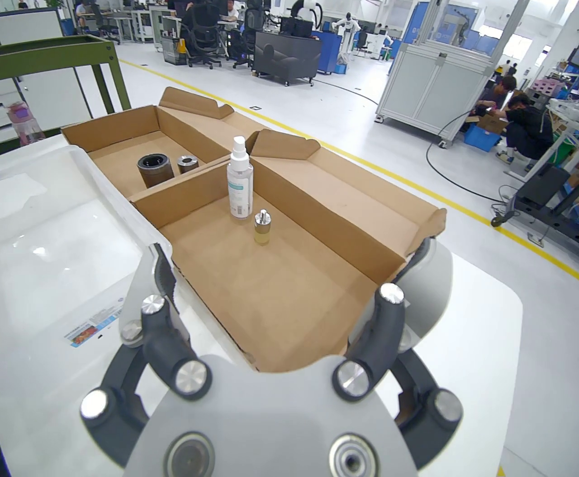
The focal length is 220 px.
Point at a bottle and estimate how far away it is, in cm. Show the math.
Location: (240, 171)
Opposite edges: (227, 177), (253, 177)
Span in the image = 253 - 227 = 26 px
Real span: about 4.0 cm
Distance from the camera = focal length * real span / span in the image = 220 * 4.0 / 26 = 33.8 cm
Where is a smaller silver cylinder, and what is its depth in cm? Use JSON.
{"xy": [187, 163], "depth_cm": 40.6}
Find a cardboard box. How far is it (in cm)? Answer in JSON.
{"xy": [290, 298], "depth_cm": 30.5}
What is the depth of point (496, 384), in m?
0.25
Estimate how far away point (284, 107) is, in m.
2.65
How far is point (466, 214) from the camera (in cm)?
154.0
